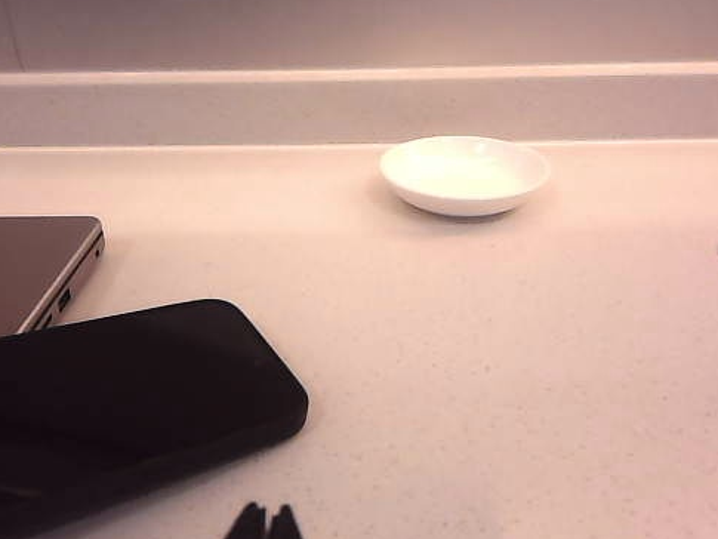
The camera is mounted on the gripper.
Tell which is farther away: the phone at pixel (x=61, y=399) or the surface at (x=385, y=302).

the surface at (x=385, y=302)

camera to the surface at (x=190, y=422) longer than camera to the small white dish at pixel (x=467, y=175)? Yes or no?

No.

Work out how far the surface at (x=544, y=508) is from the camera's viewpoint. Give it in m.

Looks like 0.215 metres.

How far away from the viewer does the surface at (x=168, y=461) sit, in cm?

Around 21.6 centimetres.

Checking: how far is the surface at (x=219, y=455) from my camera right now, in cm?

22.2 centimetres from the camera.

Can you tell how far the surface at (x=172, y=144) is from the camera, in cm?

It's 50.3 centimetres away.

